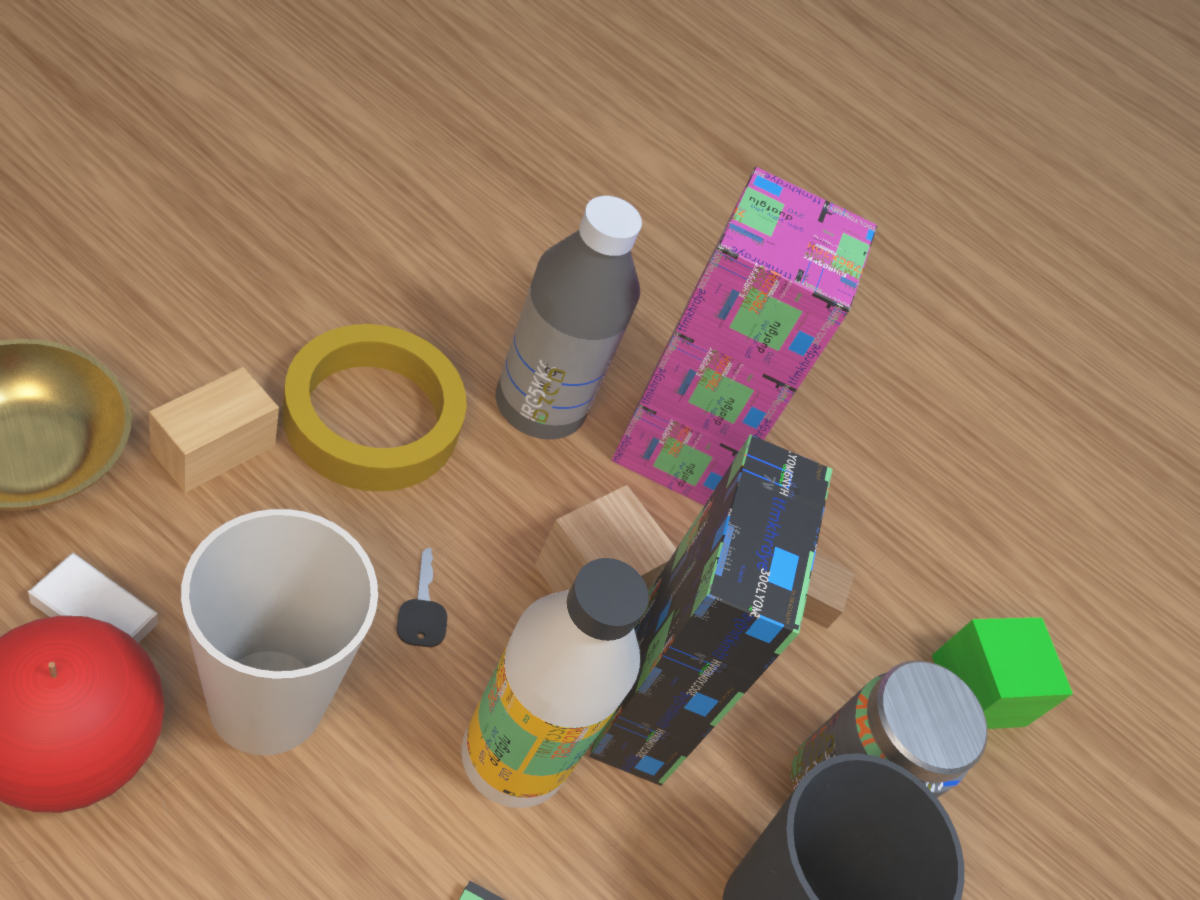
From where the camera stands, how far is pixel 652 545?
0.636 metres

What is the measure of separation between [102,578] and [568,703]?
0.250m

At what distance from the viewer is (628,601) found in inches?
18.30

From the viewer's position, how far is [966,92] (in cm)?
107.8

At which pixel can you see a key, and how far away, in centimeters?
[422, 612], 62.8 centimeters

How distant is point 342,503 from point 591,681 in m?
0.231

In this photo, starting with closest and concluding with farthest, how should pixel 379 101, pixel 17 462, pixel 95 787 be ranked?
1. pixel 95 787
2. pixel 17 462
3. pixel 379 101

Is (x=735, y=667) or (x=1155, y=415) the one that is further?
(x=1155, y=415)

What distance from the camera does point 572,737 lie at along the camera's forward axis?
0.514m

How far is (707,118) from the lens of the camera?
0.948 m

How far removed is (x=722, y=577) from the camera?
18.81 inches

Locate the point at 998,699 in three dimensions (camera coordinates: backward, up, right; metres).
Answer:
(-0.646, -0.136, 0.217)

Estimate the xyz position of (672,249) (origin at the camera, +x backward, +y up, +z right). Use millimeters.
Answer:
(-848, 143, 52)

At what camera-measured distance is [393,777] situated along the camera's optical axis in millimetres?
576

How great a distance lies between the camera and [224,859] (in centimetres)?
53.4

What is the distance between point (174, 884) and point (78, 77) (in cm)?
53.4

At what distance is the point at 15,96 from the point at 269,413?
313mm

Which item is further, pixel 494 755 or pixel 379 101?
pixel 379 101

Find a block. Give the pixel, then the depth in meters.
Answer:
[213,428], 0.616 meters
